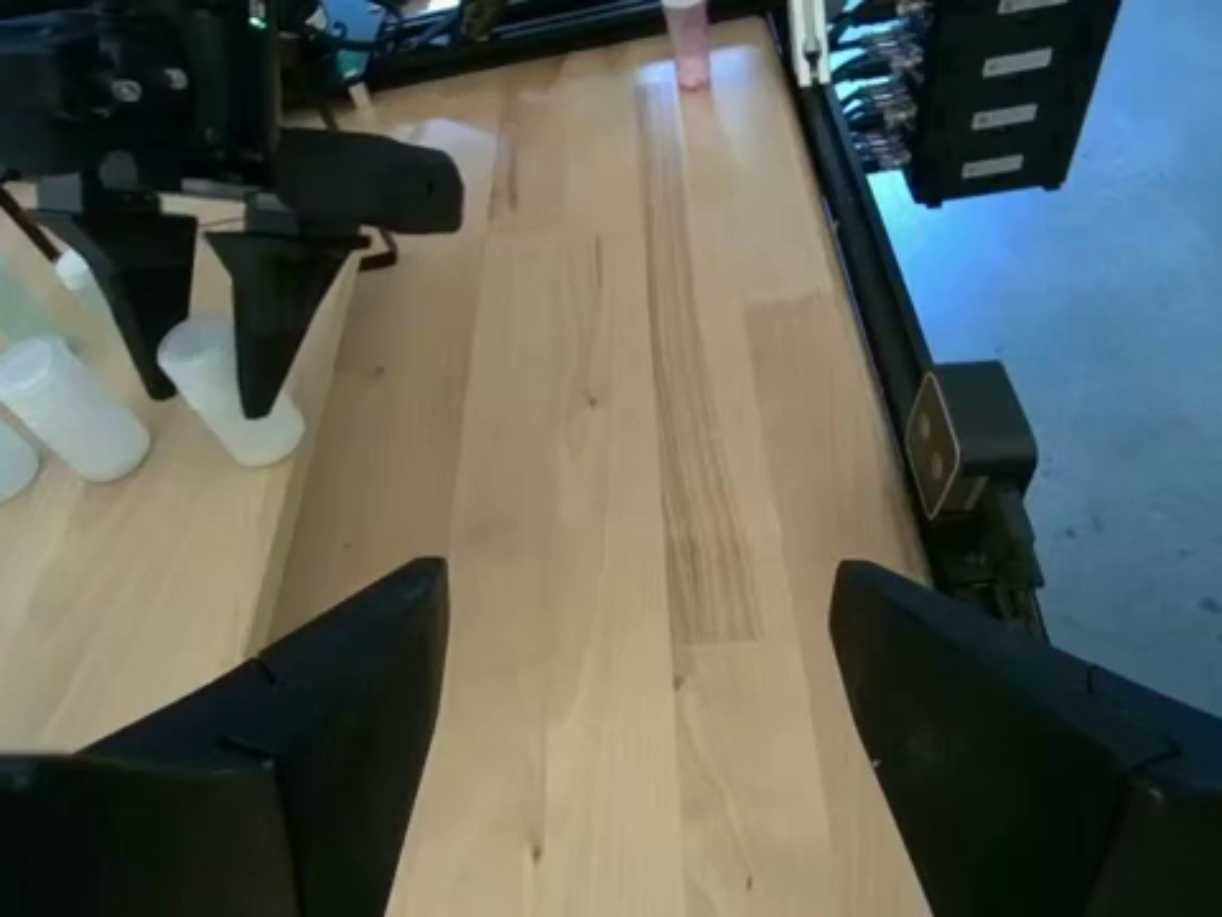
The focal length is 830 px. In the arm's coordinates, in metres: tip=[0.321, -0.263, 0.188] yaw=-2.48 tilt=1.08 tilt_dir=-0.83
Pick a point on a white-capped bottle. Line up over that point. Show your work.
White-capped bottle: at (57, 396)
Where the gripper would land: below the picture
Gap right in the picture ≈ -0.231 m
Gap up in the picture ≈ 0.180 m
Picture right, in the arm's axes = (cos(yaw), sin(yaw)) = (cos(-2.48), sin(-2.48)) = (-0.789, -0.614)
Picture up, in the arm's axes = (-sin(yaw), cos(yaw)) = (0.614, -0.789)
Move = gap right · picture right + gap up · picture up = -0.231 · (-0.789, -0.614) + 0.180 · (0.614, -0.789) = (0.293, 0.000) m
Goal = tip + move = (0.321, -0.263) + (0.293, 0.000) = (0.614, -0.263) m
Length of the move = √(0.293² + 0.000²) = 0.293 m
Lined up before the move (within 0.02 m)? 0.293 ≥ 0.02, so no
